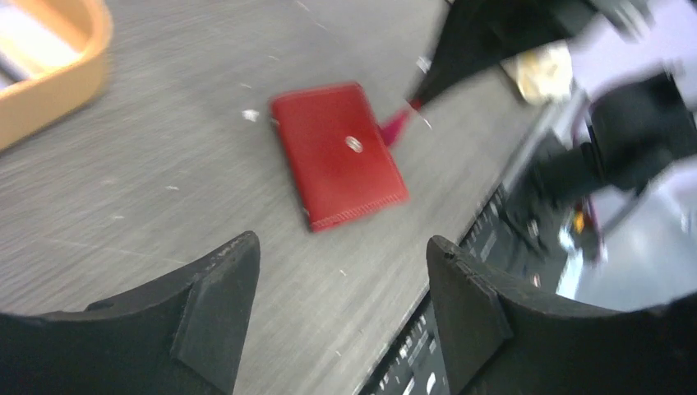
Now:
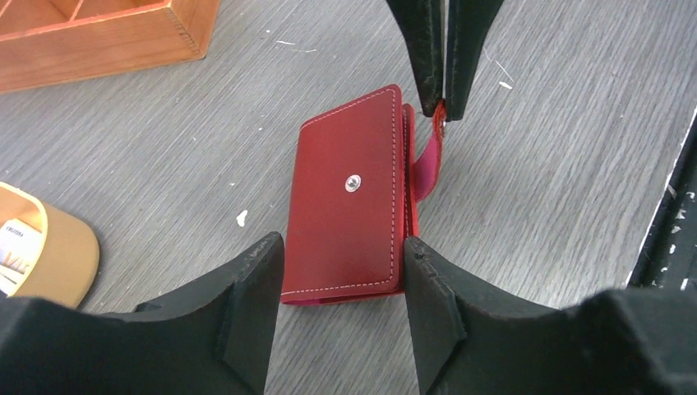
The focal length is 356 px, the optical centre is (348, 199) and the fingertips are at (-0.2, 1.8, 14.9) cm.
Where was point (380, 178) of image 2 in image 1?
[376, 149]
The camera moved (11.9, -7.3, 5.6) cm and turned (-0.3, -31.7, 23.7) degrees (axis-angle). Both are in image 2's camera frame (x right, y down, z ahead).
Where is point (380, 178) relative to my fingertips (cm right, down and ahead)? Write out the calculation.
Same point in image 1: (376, 149)
Lens distortion: small
Corrected for the turn = (376, 149) rotated by (0.3, 31.7, -23.7) degrees = (570, 81)
Parallax in x = 570 − 380 = 190 px
Pixels from centre = 570 − 348 = 222 px
Depth = (focal length × move right − pixels from centre × move ahead) / parallax = (356 × 11.9 − 222 × 5.6) / 190 = (4236.4 − 1243.2) / 190 = 2993.2 / 190 = 15.8 cm
Right of the camera = (x − centre x) × depth / focal length = (380 − 348) × 15.8 / 356 = 1.4 cm
Down from the camera = (y − centre y) × depth / focal length = (178 − 199) × 15.8 / 356 = -0.9 cm
From the fingertips = (right, down, depth) − fingertips = (1.4, -0.9, 15.8) − (-0.2, 1.8, 14.9) = (1.6, -2.7, 0.9) cm
Between the fingers? no
